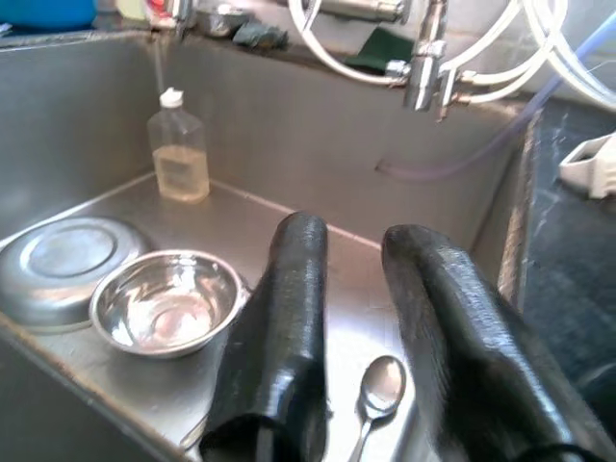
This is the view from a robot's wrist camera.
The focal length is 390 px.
The estimated distance from the small steel bowl at (166, 299) to the spoon at (378, 390) is 25.0 centimeters.
From pixel (166, 400) to pixel (396, 139) it is 36.5 centimeters.
The depth of the spoon at (378, 390) is 37.1 centimeters.
The small steel bowl at (166, 299) is at a depth of 43.7 centimeters.
distance from the flat steel plate at (58, 269) to pixel (355, 369) is roughly 35.6 centimeters
As the crow flies, pixel (111, 103) to pixel (419, 269) is 59.4 centimeters.
